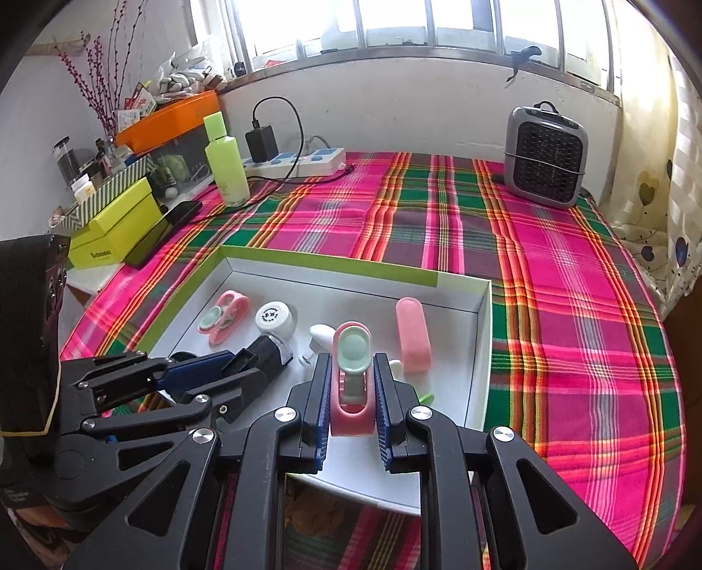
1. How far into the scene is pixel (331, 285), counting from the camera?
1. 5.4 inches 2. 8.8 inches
2.
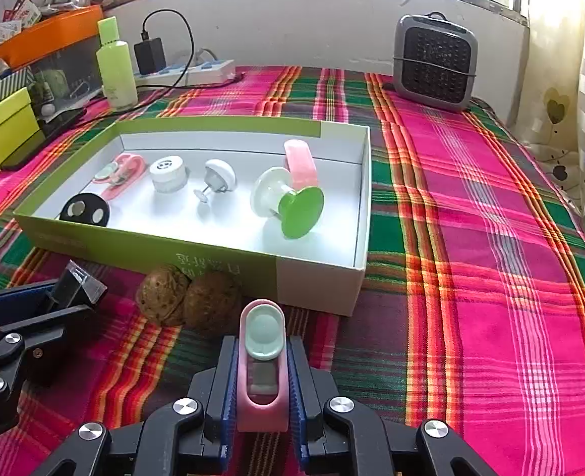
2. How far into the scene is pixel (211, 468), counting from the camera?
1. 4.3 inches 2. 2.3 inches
2.
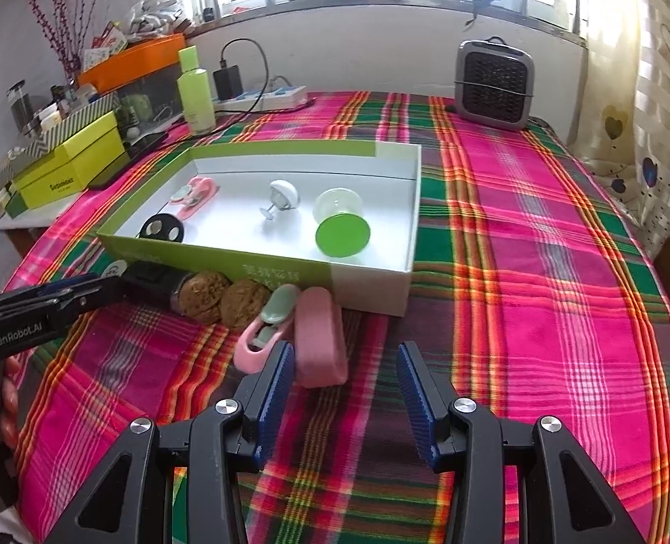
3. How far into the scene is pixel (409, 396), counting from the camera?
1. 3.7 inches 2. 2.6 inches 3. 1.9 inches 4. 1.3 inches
1.
